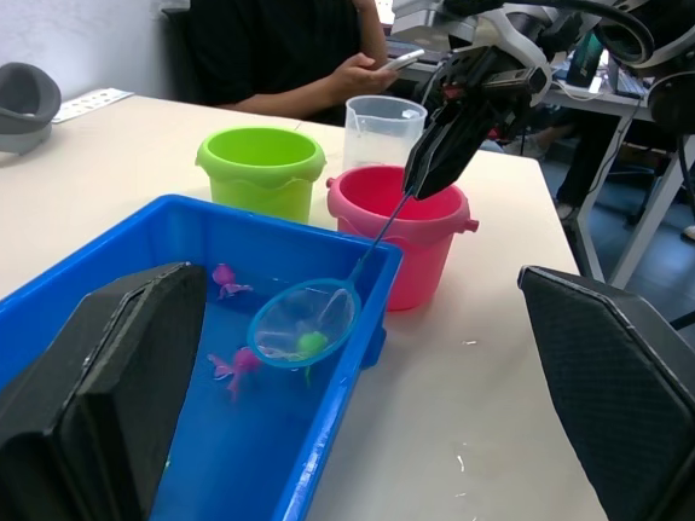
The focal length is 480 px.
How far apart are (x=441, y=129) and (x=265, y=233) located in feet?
0.520

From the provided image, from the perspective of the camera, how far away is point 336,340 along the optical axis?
0.293 m

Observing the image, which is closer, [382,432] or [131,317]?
[131,317]

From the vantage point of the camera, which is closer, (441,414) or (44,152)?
(441,414)

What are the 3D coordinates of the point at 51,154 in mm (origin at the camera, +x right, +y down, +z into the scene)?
(-420, -151, 661)

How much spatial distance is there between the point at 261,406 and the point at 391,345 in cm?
12.0

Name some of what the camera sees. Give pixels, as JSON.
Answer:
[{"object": "pink bucket", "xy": [392, 204]}, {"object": "clear cup", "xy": [383, 127]}]

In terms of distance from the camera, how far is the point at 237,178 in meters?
0.418

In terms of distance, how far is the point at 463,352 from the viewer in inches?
14.89

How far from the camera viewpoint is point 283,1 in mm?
987

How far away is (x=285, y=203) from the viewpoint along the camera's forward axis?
0.436 meters

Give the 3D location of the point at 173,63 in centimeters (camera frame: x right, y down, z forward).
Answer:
(-35.9, -40.6, 96.0)

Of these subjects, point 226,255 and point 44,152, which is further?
point 44,152

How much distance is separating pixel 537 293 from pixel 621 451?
34 mm

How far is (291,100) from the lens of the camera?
1.015m

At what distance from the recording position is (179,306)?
82 mm

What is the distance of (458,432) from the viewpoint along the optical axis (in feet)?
1.024

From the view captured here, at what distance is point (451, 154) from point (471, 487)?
20.7 centimetres
